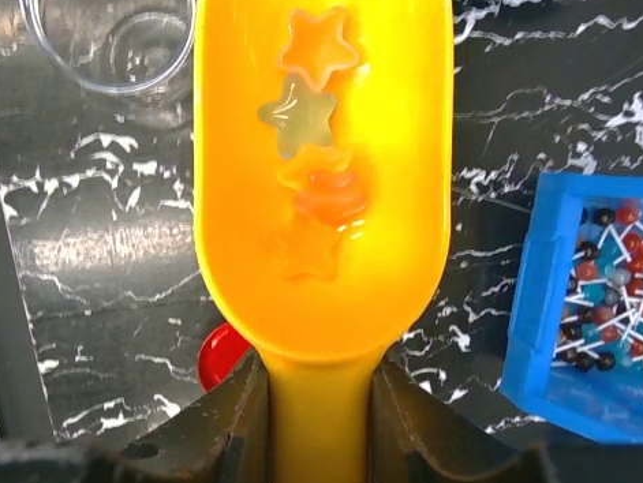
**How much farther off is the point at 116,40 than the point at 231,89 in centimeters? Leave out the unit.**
20.5

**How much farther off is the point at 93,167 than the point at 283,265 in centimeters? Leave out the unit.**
21.4

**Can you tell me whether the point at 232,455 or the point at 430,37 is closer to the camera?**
point at 232,455

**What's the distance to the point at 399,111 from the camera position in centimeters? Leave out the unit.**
11.9

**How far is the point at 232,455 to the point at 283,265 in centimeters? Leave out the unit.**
4.8

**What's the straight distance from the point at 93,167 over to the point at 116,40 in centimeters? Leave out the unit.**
7.6

